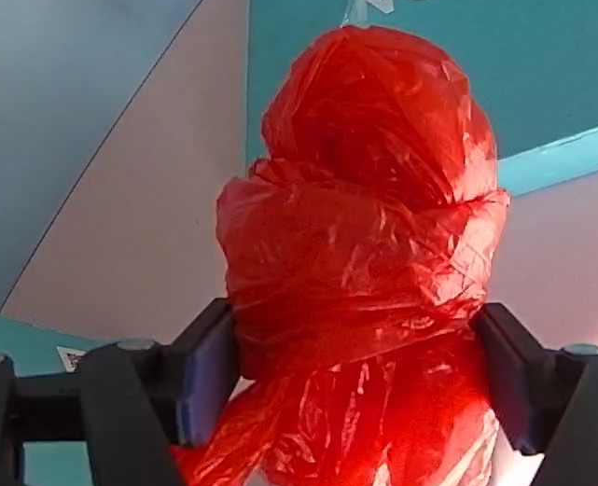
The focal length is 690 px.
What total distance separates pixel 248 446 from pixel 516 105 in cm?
17.2

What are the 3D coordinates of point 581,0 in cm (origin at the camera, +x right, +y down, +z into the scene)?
(10.6, -8.9, 23.4)

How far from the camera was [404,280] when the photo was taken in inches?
4.57

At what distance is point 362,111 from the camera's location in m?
0.122

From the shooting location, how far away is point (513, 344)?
0.110 metres

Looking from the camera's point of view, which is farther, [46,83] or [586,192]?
[46,83]

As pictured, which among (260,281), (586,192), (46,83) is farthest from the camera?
(46,83)

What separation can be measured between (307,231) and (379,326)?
2.0 centimetres

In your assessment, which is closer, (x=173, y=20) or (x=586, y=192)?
(x=586, y=192)

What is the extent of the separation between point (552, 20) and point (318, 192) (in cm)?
16.8

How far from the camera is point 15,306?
1.638 feet

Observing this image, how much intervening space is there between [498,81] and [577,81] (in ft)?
0.105

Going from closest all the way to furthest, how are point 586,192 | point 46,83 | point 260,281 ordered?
point 260,281, point 586,192, point 46,83

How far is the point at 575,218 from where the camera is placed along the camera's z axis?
0.822 ft

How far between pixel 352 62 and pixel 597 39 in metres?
0.147

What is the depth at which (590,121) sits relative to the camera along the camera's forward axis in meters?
0.222

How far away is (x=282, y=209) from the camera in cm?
12.1

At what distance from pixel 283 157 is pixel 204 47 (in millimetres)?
323

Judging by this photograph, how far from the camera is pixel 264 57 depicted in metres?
0.340

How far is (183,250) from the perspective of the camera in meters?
0.391

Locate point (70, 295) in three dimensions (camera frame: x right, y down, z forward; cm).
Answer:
(-15.5, 3.8, 45.3)

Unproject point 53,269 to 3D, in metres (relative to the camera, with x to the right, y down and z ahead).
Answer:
(-0.175, 0.022, 0.475)
